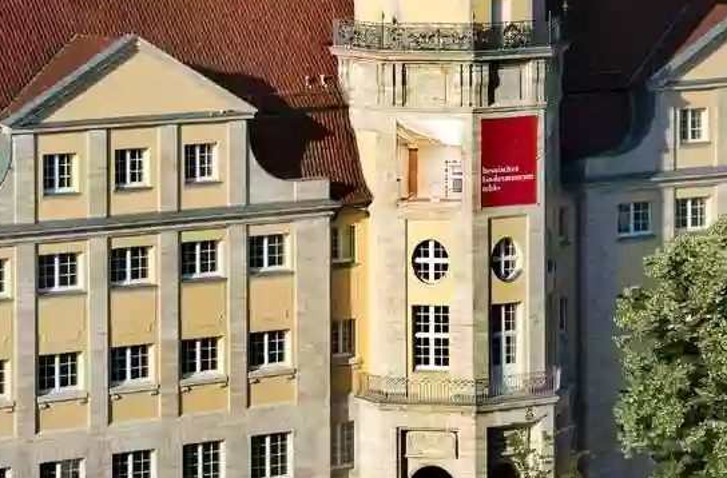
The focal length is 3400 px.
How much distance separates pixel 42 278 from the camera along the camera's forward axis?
80106 millimetres

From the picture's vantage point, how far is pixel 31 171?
261 feet

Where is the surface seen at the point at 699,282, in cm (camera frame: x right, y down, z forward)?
(752, 97, 7605)

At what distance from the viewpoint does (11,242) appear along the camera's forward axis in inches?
3131

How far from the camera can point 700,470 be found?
7601 cm

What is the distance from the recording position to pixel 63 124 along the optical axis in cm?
8002

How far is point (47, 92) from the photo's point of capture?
3135 inches

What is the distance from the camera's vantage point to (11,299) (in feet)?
262

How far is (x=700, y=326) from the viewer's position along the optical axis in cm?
7576

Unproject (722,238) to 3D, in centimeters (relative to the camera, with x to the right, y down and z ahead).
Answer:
(808, -1, 7652)

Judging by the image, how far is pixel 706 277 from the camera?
7598cm
